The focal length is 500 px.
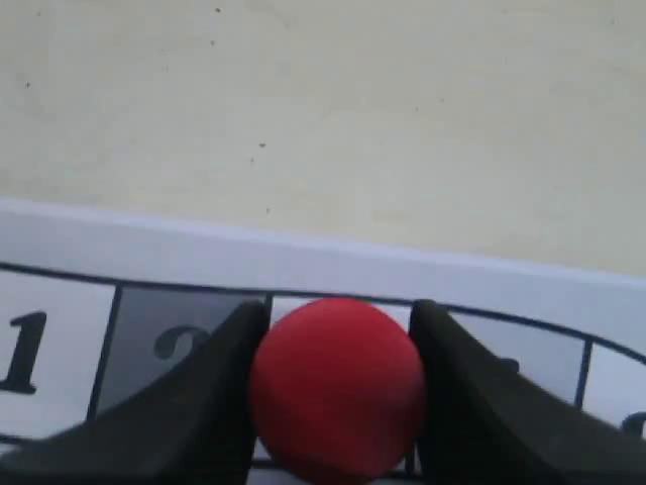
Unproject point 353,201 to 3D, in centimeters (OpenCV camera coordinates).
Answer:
(1.0, -0.6, 15.9)

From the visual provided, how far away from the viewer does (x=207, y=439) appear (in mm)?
67

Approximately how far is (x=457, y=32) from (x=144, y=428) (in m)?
0.161

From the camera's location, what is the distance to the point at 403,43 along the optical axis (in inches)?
6.86

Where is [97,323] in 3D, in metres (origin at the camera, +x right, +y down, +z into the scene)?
(-0.066, 0.030, 0.148)

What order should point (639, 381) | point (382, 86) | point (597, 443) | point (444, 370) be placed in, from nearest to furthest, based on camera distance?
point (597, 443) → point (444, 370) → point (639, 381) → point (382, 86)

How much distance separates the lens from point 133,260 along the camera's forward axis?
15.4 centimetres

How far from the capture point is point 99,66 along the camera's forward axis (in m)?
0.173

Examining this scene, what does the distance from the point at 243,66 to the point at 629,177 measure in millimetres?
132

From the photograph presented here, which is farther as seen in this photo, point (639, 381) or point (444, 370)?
point (639, 381)

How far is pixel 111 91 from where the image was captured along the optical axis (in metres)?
0.170

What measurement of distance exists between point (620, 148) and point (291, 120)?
108 millimetres

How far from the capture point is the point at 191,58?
17.3 centimetres

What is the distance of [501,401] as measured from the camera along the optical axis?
0.242 feet

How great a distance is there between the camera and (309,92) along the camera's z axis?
169 millimetres

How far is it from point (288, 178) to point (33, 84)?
9.3cm

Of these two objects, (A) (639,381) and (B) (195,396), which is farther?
(A) (639,381)

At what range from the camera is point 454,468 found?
0.271 ft

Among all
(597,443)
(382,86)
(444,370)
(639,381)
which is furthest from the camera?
(382,86)

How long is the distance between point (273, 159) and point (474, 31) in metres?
0.084

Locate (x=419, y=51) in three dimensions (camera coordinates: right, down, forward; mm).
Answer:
(34, -59, 174)

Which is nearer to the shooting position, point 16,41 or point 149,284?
point 149,284

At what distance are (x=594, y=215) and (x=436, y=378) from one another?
0.095m
